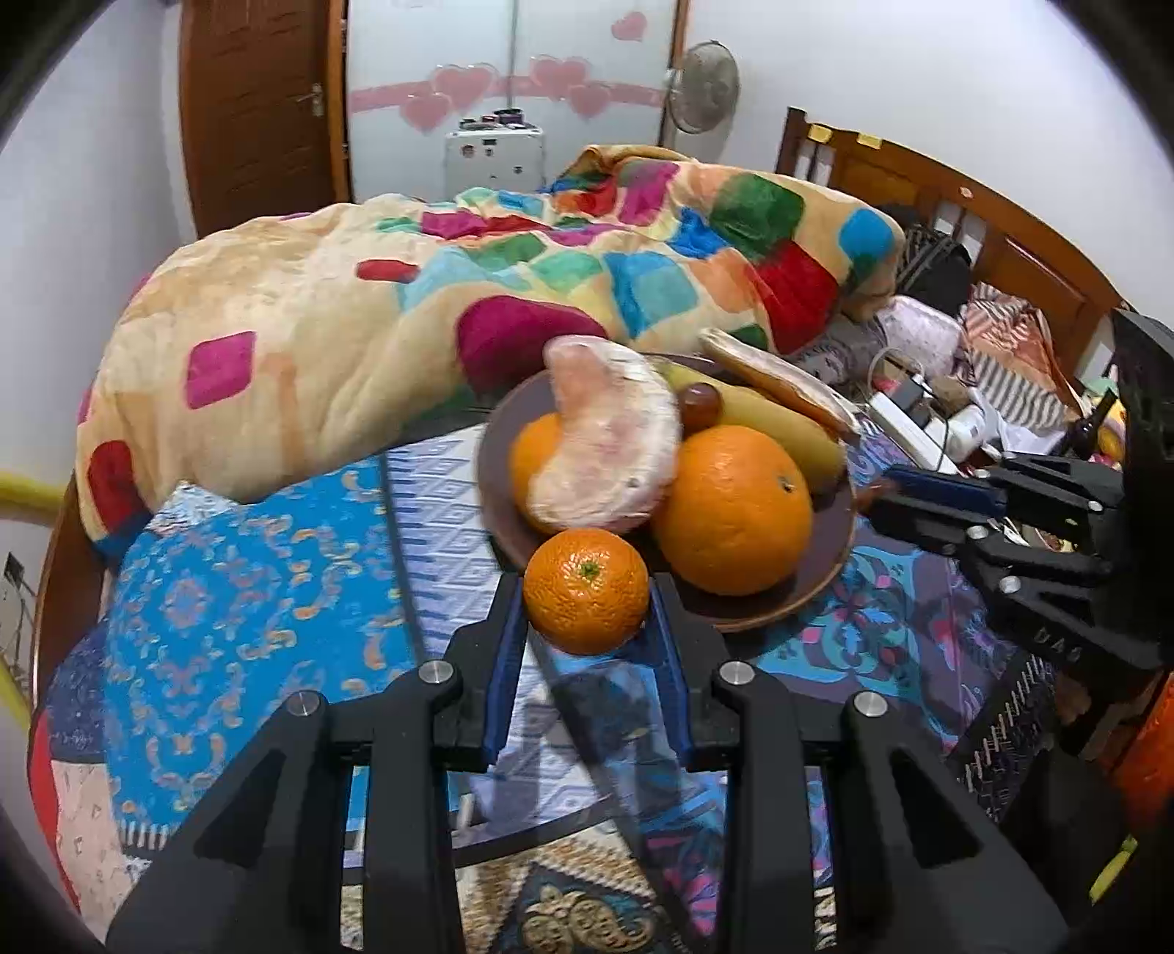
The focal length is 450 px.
closer to camera: the dark grape or the colourful blanket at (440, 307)?
[A] the dark grape
[B] the colourful blanket
A
Need to know the nearer one: the banana or the brown plate.
[A] the brown plate
[B] the banana
A
How wide is the small mandarin, for grasping purposes?
[A] 2.0 cm
[B] 3.1 cm
[C] 4.7 cm
B
